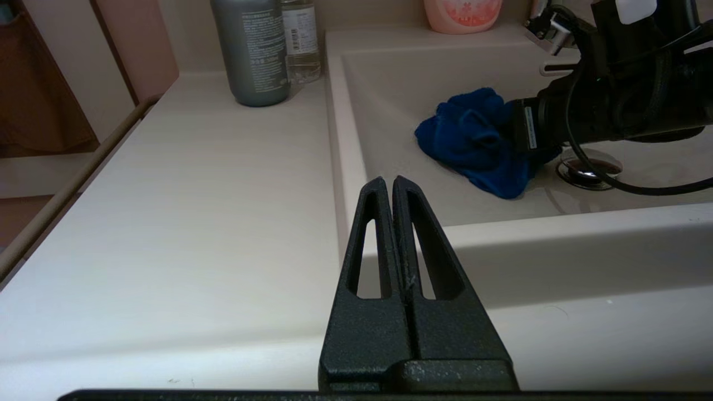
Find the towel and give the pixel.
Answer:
(473, 138)

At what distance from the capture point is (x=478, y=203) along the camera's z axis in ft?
1.207

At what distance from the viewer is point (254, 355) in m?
0.195

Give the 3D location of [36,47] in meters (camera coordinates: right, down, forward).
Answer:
(-0.429, -0.213, 0.480)

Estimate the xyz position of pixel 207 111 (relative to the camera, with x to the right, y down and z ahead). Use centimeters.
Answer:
(-17.8, -11.2, 43.0)

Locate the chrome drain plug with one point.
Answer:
(585, 172)

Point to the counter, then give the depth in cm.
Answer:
(167, 223), 28.1 cm

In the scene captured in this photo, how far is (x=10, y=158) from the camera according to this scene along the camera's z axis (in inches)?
22.77

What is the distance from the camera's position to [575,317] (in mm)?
211

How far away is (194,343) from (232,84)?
0.313m

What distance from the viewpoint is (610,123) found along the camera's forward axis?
0.284 m

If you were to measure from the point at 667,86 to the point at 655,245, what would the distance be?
0.429 feet

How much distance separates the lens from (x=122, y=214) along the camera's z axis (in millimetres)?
290

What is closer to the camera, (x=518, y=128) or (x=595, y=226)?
(x=595, y=226)

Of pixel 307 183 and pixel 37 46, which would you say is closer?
pixel 307 183

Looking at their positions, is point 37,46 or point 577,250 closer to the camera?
point 577,250

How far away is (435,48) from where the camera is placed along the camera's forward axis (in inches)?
17.25

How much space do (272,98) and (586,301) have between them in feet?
1.219

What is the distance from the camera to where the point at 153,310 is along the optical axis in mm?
220

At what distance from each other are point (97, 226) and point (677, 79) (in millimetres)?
441
